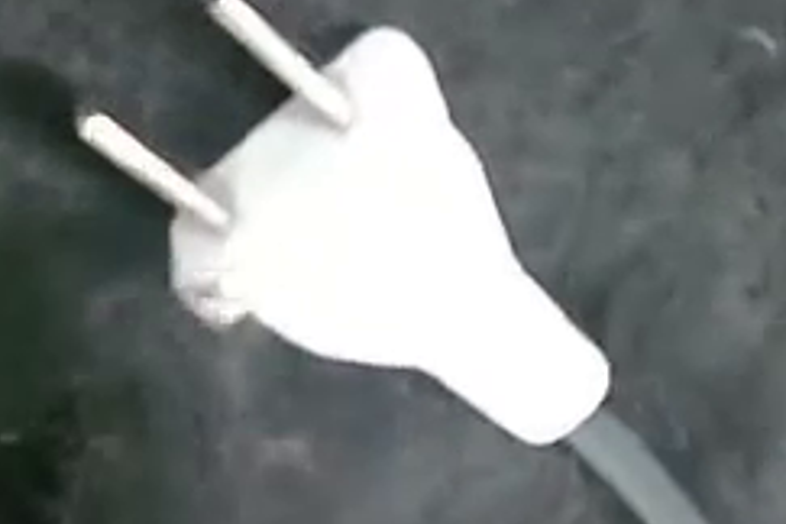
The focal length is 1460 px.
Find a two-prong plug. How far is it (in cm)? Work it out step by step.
Pixel: (363, 257)
Edge pixels: (349, 361), (446, 103)
Size in pixels = sqrt((446 - 349)**2 + (361 - 103)**2) = 276 px
Physical size ~ 2.3 cm
Distance from the camera = focal length * physical size / size in pixels = 1460 * 2.3 / 276 = 12.2 cm
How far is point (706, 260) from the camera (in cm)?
12.9
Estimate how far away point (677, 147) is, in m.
0.123
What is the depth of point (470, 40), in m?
0.115
